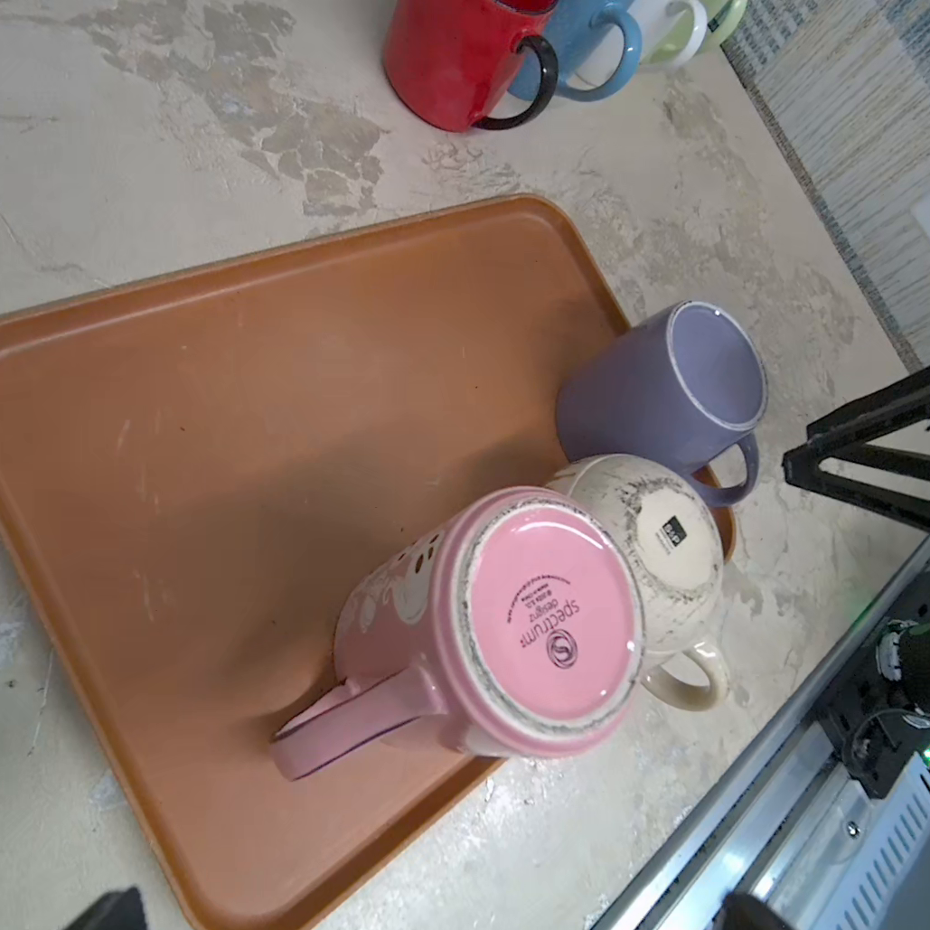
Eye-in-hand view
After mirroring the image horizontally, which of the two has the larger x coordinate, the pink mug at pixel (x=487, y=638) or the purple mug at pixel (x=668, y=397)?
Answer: the pink mug
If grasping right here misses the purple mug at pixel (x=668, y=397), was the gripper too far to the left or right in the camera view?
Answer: left
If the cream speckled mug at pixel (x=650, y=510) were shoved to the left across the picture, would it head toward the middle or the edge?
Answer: the middle
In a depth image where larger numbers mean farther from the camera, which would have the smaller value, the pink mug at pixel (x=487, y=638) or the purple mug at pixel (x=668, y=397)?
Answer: the pink mug
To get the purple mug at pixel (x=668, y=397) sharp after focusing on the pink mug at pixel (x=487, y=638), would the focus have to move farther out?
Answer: yes
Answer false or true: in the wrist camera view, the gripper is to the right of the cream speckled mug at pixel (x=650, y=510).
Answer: false
